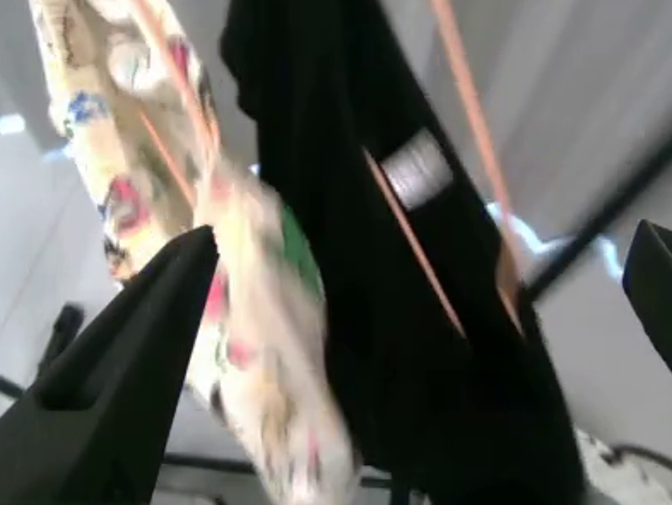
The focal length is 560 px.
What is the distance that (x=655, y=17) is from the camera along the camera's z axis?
76.8 cm

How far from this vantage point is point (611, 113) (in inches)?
37.12

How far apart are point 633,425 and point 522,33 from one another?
840mm

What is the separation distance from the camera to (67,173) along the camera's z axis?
1.363 metres

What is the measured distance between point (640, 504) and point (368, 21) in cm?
76.0

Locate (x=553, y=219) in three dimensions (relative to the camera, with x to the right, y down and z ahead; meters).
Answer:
(0.500, -0.075, 1.244)

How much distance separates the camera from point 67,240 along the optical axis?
1.283 meters

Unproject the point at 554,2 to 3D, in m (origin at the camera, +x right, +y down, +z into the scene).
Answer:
(0.330, -0.377, 0.811)

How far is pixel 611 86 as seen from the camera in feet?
2.929

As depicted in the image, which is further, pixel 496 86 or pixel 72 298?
pixel 72 298

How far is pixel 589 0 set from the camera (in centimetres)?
78.9

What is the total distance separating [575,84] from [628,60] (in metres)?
0.094

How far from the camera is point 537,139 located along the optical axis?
41.17 inches

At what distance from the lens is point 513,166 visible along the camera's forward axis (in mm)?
1129

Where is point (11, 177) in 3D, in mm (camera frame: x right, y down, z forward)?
(-749, -174, 1342)

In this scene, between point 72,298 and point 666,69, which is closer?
point 666,69

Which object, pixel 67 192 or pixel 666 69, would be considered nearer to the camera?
pixel 666 69

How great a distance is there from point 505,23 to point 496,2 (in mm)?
38

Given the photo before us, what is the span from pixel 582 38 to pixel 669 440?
2.812 feet

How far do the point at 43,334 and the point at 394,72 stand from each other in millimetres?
1148

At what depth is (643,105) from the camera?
0.906 m
